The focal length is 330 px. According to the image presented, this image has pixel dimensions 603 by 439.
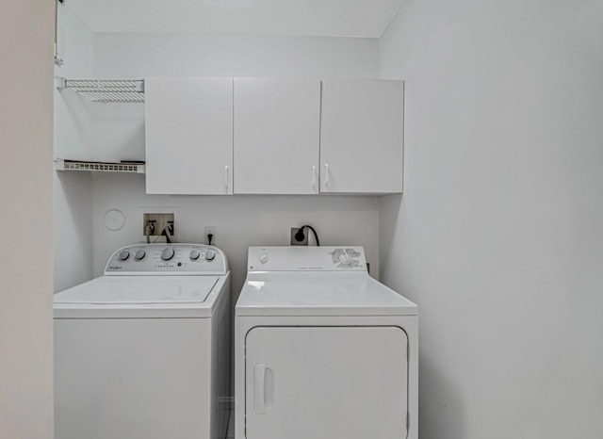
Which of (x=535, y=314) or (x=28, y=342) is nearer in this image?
(x=28, y=342)

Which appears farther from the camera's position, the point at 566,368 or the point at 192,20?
the point at 192,20

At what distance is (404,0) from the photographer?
1856mm

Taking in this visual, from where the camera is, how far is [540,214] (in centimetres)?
93

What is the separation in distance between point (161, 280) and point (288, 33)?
1.81 meters

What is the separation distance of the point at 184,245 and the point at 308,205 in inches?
34.5

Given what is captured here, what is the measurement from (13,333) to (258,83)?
1751mm

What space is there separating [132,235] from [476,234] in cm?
210

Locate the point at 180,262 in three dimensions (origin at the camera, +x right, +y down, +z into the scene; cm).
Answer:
(-76, 27, 207)

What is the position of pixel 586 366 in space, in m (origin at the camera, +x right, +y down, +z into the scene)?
(0.69, 0.36, 0.79)

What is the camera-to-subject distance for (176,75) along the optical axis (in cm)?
225

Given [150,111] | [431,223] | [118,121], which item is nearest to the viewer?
[431,223]

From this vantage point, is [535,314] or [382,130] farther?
[382,130]

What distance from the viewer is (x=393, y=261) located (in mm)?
2061

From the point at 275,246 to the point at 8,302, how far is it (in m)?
1.86

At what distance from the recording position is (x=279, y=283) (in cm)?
187

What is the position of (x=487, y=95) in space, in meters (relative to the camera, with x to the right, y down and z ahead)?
(0.66, -0.44, 1.15)

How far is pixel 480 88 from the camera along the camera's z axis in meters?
1.19

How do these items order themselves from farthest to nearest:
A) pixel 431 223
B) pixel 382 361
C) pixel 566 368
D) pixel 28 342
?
pixel 431 223
pixel 382 361
pixel 566 368
pixel 28 342

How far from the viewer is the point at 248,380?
1.30 meters

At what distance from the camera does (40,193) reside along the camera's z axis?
47 centimetres

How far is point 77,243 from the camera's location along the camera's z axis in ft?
6.81

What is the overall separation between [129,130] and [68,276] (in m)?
1.02
